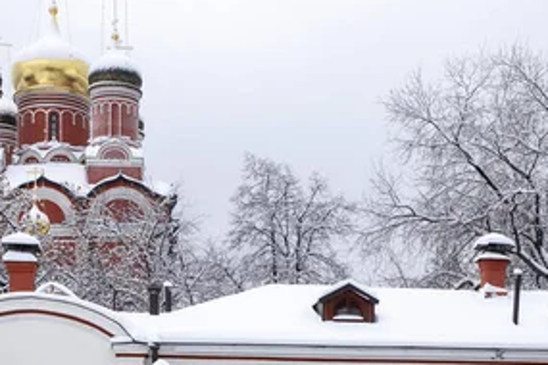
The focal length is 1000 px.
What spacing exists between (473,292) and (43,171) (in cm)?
2439

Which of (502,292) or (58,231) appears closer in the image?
(502,292)

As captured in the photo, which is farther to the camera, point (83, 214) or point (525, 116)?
point (83, 214)

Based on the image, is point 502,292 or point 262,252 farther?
point 262,252

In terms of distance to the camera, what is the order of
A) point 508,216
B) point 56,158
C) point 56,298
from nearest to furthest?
point 56,298 → point 508,216 → point 56,158

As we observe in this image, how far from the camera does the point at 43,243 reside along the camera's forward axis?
1235 inches

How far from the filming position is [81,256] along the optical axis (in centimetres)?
3051

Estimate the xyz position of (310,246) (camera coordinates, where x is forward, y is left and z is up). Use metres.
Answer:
(33.46, -1.22, -2.16)

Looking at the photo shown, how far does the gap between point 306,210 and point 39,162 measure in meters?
13.9

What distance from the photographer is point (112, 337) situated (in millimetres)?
15187

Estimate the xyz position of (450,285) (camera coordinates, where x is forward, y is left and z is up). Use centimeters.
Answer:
(2616, -463, -269)

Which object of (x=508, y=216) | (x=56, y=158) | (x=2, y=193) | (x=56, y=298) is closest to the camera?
(x=56, y=298)

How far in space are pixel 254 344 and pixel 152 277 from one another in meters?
15.4

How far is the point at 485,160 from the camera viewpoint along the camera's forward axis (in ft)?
85.1

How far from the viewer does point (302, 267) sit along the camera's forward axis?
108ft

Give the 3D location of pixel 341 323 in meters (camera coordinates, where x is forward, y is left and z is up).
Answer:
(16.14, -1.09, -2.29)

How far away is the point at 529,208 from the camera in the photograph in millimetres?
25792

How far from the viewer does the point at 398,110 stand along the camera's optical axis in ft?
85.9

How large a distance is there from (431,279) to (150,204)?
14.8m

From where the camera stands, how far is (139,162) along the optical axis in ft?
133

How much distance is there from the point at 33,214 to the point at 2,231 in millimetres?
1901

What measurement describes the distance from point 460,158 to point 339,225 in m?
8.27

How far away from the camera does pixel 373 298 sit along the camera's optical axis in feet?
53.1
